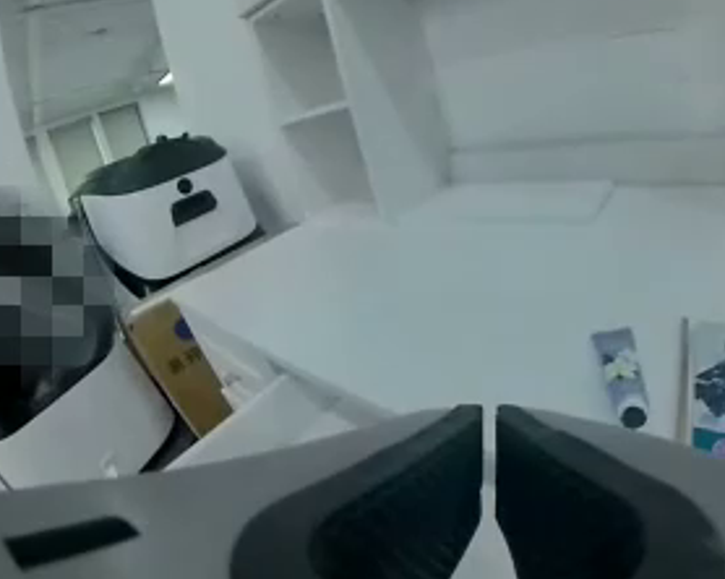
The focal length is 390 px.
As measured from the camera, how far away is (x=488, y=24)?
63.6 centimetres

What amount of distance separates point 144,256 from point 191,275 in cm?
17.4

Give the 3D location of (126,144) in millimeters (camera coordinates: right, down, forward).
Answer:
(-3006, -1630, 4636)

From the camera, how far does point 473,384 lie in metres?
0.339

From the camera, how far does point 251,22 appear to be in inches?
30.56

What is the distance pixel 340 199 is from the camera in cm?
101.8

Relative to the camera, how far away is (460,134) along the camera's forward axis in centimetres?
82.5

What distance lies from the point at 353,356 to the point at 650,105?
24.42 inches

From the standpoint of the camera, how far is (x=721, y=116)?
0.415 metres

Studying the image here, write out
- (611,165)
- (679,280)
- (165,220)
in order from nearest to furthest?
(679,280) → (611,165) → (165,220)

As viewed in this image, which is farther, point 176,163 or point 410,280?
point 176,163

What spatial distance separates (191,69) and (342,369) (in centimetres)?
177.2

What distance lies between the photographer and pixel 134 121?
15.185ft

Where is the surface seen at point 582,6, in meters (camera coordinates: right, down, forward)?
(0.355, -0.486, 0.490)

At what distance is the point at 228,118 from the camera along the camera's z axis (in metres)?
1.562

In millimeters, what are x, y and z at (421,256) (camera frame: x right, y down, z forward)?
(88, -49, 603)

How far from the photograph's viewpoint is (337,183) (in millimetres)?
1000

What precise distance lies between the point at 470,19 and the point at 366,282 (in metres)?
0.572

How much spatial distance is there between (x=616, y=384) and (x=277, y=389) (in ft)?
1.322

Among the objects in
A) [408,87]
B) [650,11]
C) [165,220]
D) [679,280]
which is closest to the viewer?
[679,280]

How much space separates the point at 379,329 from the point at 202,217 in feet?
3.628

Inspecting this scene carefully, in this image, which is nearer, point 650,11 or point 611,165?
point 650,11

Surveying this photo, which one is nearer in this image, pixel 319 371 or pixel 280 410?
pixel 319 371
